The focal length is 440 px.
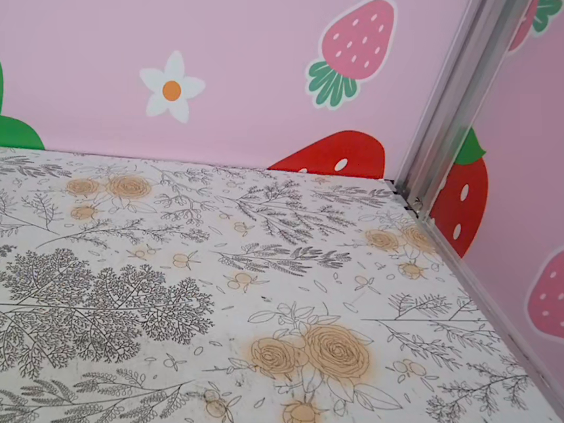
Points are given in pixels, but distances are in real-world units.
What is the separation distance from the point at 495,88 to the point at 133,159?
0.341 m

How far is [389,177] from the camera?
54.8cm

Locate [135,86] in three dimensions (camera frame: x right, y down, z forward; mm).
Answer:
(-148, -116, 434)

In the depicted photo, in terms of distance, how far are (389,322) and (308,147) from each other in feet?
0.792

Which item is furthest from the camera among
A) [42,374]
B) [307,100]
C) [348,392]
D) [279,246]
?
[307,100]

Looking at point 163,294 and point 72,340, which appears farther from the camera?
point 163,294

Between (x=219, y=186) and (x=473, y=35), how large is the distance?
0.258m

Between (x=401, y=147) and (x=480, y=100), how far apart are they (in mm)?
79

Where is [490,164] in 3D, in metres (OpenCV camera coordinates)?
(0.180, -0.036, 0.467)

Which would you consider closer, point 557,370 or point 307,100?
point 557,370

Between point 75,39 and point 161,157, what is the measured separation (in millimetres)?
135

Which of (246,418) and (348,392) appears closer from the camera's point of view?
(246,418)

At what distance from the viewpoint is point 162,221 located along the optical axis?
34.9cm

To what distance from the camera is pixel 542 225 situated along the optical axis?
40.4 centimetres

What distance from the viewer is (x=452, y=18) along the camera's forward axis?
0.480 m

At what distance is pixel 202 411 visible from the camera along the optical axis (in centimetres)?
21.6

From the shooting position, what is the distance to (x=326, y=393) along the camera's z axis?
9.80 inches

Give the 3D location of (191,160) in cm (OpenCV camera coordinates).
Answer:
(-10.1, -5.1, 48.1)

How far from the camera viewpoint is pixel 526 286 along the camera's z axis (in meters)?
0.409

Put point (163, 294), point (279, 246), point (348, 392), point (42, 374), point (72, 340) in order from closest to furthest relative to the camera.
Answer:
point (42, 374) → point (72, 340) → point (348, 392) → point (163, 294) → point (279, 246)

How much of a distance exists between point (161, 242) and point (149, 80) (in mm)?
185

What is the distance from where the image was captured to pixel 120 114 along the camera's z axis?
1.449 ft

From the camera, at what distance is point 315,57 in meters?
0.465
